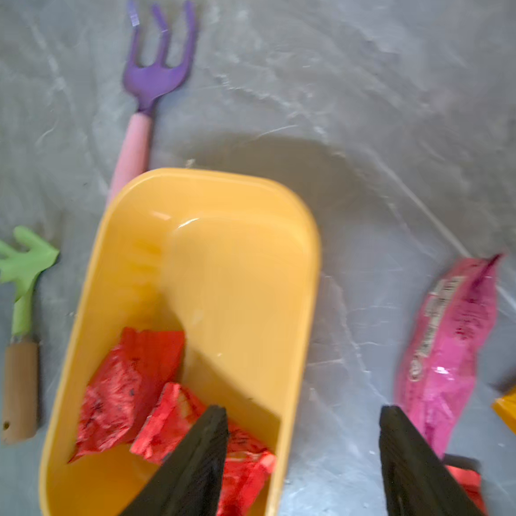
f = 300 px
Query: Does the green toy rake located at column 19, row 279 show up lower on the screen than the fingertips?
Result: No.
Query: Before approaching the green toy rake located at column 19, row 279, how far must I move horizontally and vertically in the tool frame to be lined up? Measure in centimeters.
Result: 28.3 cm to the left / 7.1 cm down.
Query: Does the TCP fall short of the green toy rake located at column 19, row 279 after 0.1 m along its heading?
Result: Yes.
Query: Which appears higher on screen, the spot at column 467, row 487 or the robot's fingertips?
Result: The robot's fingertips.
